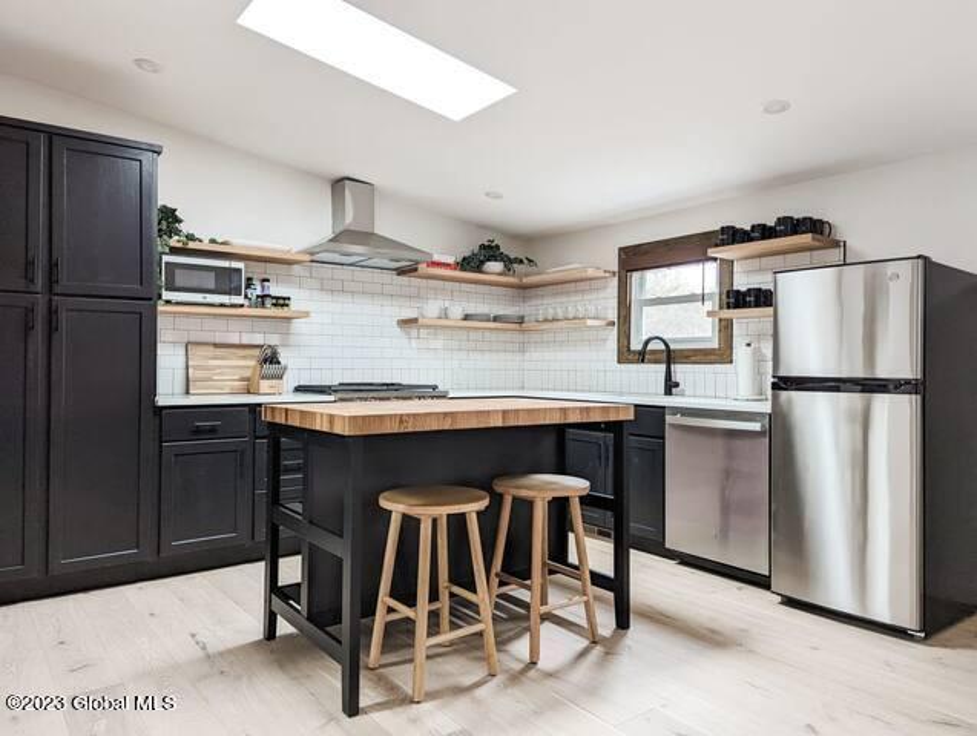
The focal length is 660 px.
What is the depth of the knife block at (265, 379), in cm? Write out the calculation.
Edges: (248, 381), (284, 381)
True size ~ 23.4 cm
Apparent size = 284 - 248 = 36 px
Distance from the camera = focal length * true size / apparent size = 660 * 23.4 / 36 = 429.0 cm
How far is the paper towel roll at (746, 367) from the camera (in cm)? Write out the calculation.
Edges: (746, 342), (750, 399)
True size ~ 34.0 cm
Apparent size = sqrt((750 - 746)**2 + (399 - 342)**2) = 57 px
Distance from the camera = focal length * true size / apparent size = 660 * 34.0 / 57 = 393.7 cm
